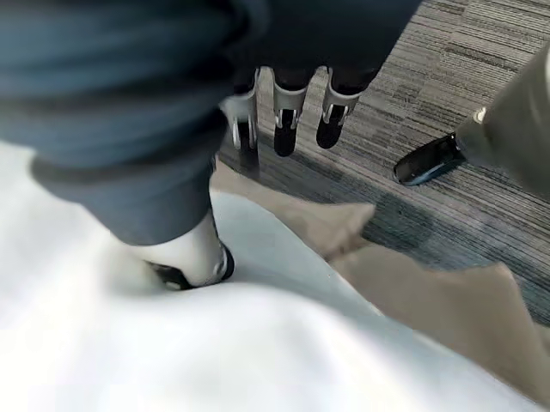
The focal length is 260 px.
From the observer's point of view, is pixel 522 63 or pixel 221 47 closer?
pixel 221 47

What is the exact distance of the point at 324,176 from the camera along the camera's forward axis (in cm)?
62.4

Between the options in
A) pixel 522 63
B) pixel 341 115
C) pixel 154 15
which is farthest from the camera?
pixel 522 63

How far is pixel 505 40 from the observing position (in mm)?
502

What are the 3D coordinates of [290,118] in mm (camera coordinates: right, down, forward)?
(14, -62, 165)

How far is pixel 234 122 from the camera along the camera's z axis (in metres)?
0.148

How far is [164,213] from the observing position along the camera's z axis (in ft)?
0.209

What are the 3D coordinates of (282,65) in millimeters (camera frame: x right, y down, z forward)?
(4, -39, 67)

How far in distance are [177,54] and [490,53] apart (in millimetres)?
722

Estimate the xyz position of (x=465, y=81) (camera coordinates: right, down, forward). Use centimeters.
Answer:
(40.3, -27.6, 52.7)

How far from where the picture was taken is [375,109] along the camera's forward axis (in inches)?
23.08

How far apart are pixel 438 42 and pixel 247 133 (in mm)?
621

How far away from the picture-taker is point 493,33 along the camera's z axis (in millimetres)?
509

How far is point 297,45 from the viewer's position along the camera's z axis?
6.2 cm

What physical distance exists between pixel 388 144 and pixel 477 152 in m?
0.195

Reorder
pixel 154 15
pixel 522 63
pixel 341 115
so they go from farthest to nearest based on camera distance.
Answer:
pixel 522 63
pixel 341 115
pixel 154 15

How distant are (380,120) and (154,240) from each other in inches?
24.58

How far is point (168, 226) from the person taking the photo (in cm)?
6.8

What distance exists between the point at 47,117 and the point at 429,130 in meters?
0.654

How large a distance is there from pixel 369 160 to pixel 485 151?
235 millimetres

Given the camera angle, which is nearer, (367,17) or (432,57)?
(367,17)

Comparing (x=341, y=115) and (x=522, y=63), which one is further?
(x=522, y=63)

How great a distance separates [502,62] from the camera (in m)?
0.505
